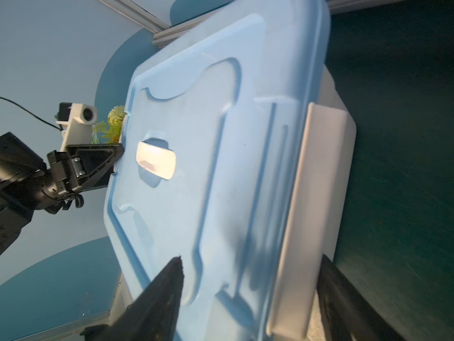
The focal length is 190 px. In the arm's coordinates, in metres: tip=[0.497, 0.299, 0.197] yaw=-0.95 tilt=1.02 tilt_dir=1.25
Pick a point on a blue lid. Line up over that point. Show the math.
Blue lid: at (221, 95)
Spot straight below the gripper: (243, 266)
Gap right in the picture ≈ -0.016 m
Gap up in the picture ≈ 0.096 m
Picture right, in the arm's axes = (cos(yaw), sin(yaw)) = (cos(-0.95), sin(-0.95)) = (0.582, -0.813)
Picture up, in the arm's axes = (-sin(yaw), cos(yaw)) = (0.813, 0.582)
Move = gap right × picture right + gap up × picture up = -0.016 × (0.582, -0.813) + 0.096 × (0.813, 0.582) = (0.069, 0.069) m
New position = tip + move = (0.497, 0.299) + (0.069, 0.069) = (0.566, 0.368) m
Length of the move = √(0.069² + 0.069²) = 0.098 m
Lined up to begin with (within 0.02 m)? 0.098 ≥ 0.02, so no
